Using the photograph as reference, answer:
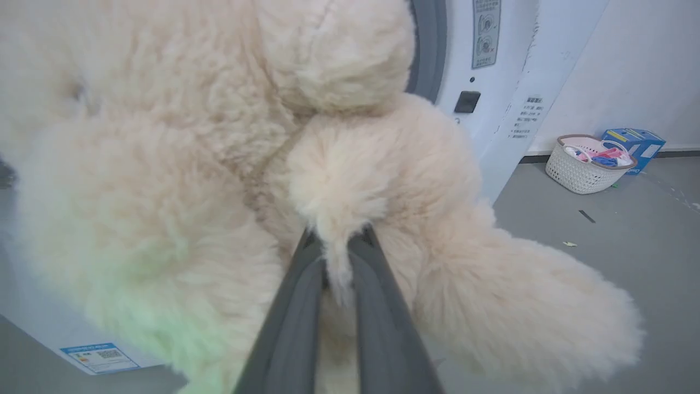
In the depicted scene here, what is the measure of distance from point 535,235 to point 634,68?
2.770ft

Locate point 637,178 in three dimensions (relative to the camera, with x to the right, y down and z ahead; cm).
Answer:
(139.5, -6.1, 119.9)

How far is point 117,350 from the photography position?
0.372 metres

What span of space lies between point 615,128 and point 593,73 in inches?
15.85

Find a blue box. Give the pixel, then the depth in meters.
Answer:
[634,144], 1.111 meters

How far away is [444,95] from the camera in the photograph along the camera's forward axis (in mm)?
263

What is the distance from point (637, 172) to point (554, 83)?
1.511 metres

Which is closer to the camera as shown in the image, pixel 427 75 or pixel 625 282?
pixel 427 75

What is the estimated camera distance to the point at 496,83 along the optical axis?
0.262m

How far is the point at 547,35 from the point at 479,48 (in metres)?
0.057

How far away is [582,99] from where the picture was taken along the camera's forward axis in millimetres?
1040

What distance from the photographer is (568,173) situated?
41.66 inches

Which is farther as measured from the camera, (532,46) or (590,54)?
(590,54)

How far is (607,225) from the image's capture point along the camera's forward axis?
91.1 cm

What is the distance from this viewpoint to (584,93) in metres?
1.022

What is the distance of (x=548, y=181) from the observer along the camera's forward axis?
3.588ft

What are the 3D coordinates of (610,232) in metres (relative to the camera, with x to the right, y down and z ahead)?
(0.920, 0.144, 0.885)

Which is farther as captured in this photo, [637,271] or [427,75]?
[637,271]
